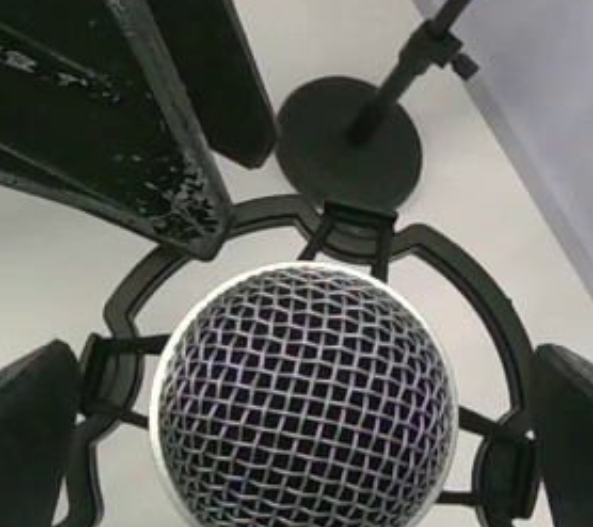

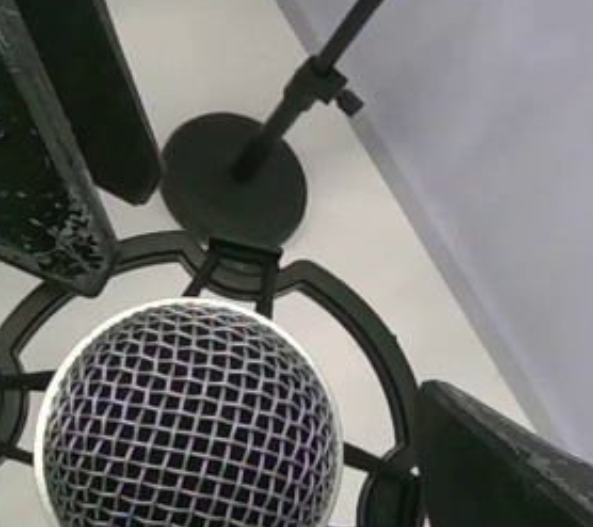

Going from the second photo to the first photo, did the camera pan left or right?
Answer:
left
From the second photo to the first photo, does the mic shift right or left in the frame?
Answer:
right
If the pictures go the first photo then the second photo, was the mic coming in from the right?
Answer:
yes
